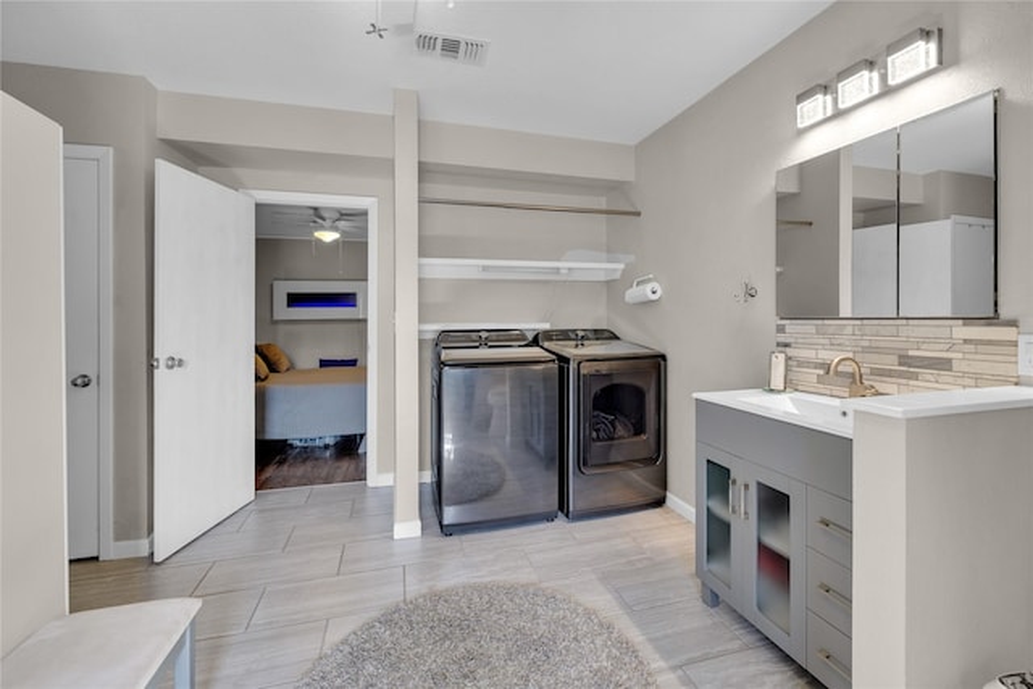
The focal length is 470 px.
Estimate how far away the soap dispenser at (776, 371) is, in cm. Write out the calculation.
Opposite edges: (779, 351), (777, 391)
Physical size ≈ 18.9 cm
Size in the image = √((779 - 777)² + (391 - 351)²) = 40 px
Distance = focal length · physical size / size in the image = 470 · 18.9 / 40 = 222.1 cm
